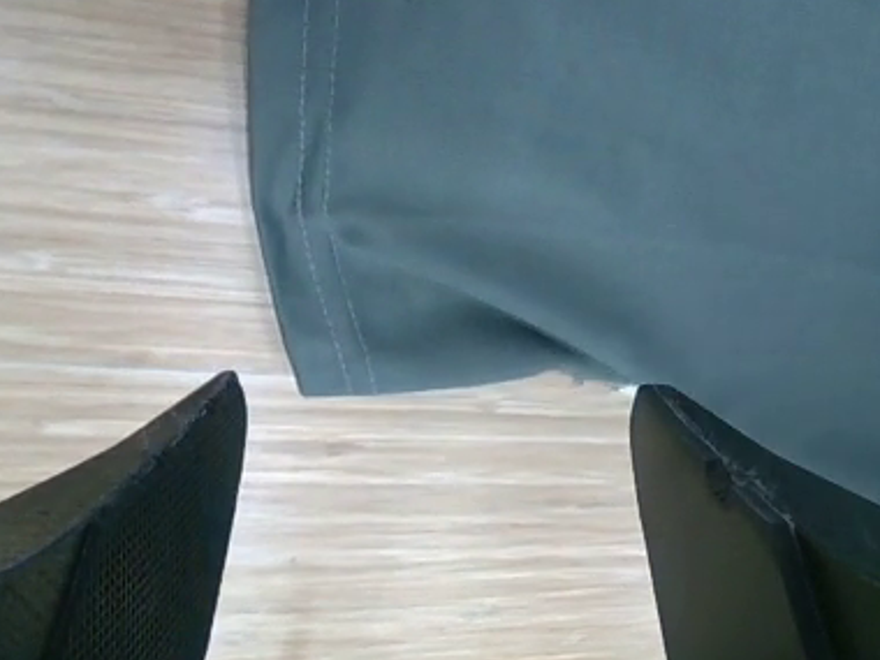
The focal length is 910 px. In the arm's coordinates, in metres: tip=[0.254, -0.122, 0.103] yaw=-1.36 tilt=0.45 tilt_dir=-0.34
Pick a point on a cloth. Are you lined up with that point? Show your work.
Cloth: at (744, 66)
Going straight down, the gripper lands at: (355, 186)
Gap right in the image ≈ 0.104 m
Gap up in the image ≈ 0.026 m
Image right, in the arm's axes = (cos(yaw), sin(yaw)) = (cos(-1.36), sin(-1.36)) = (0.209, -0.978)
Image up, in the arm's axes = (-sin(yaw), cos(yaw)) = (0.978, 0.209)
Move = gap right × image right + gap up × image up = 0.104 × (0.209, -0.978) + 0.026 × (0.978, 0.209) = (0.047, -0.096) m
Target = tip + move = (0.254, -0.122) + (0.047, -0.096) = (0.301, -0.218) m
Distance to move = √(0.047² + (-0.096)²) = 0.107 m
Lined up (within 0.02 m)? 0.107 ≥ 0.02, so no
